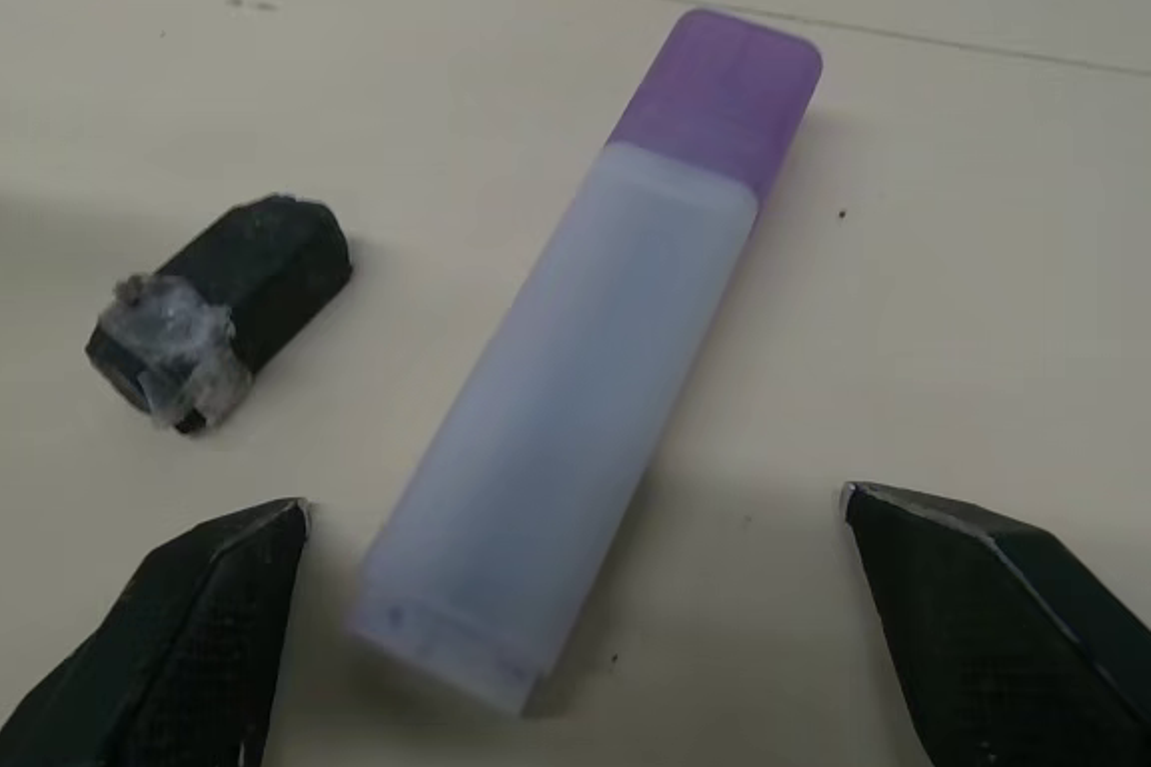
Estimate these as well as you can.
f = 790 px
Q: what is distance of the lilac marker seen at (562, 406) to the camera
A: Around 9.6 cm.
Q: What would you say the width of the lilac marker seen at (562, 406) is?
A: About 2.5 cm, judging by the image.
